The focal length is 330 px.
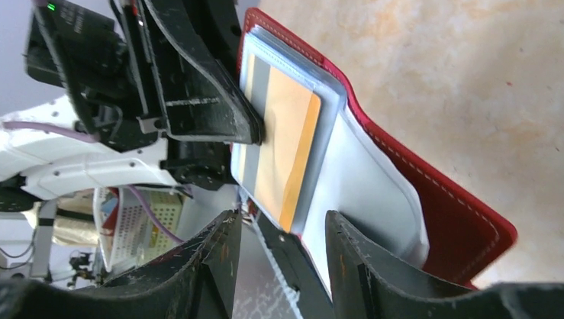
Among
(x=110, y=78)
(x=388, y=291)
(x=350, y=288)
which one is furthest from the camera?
(x=110, y=78)

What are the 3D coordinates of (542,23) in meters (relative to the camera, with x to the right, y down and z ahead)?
(0.179, -0.094, 0.224)

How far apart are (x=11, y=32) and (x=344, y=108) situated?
676 millimetres

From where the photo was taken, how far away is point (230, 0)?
0.22 metres

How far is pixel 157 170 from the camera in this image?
0.44 meters

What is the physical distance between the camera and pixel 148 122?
222mm

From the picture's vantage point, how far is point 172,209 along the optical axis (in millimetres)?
885

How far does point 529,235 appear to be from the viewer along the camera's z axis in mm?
212

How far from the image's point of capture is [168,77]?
0.688 feet

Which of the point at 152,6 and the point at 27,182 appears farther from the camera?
the point at 27,182

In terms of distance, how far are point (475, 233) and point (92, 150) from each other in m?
0.39

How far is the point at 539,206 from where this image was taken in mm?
209

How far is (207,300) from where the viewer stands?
0.09 metres

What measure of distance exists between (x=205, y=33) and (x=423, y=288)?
0.20m

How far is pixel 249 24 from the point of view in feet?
0.55

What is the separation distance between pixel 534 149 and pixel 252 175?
0.620 feet

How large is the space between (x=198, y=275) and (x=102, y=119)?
0.986 feet

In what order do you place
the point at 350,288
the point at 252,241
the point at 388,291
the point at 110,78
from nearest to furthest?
the point at 388,291
the point at 350,288
the point at 110,78
the point at 252,241

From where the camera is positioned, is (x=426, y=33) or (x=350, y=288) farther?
(x=426, y=33)

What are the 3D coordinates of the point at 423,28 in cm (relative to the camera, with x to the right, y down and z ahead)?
(13.3, -12.2, 30.8)

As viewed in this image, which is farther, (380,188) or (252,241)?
(252,241)

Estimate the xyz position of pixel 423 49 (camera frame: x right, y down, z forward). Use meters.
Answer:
(0.131, -0.102, 0.305)

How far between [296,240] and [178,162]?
187 millimetres
